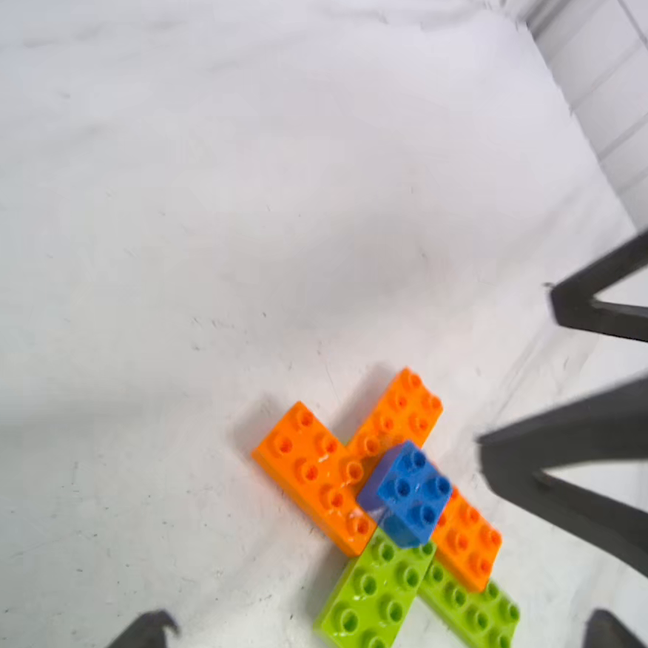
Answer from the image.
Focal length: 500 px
To reach the lime-green brick at pixel (362, 616), which way would the orange brick at pixel (466, 539) need to slide across the image, right or left?
Answer:
Left.
As seen in the frame, should the lime-green brick at pixel (362, 616) be carried up or down to reach the blue brick at pixel (407, 490)?
Answer:
Up.
Is the blue brick at pixel (407, 490) too wide for gripper fingers that max out at 0.69 inches?
Answer:
Yes.
What is the camera-frame offset (left/right, up/down, forward/back) of the orange brick at pixel (466, 539) relative to the blue brick at pixel (407, 490)?
Answer:
Right 1.2 inches / down 1.1 inches / forward 0.8 inches.
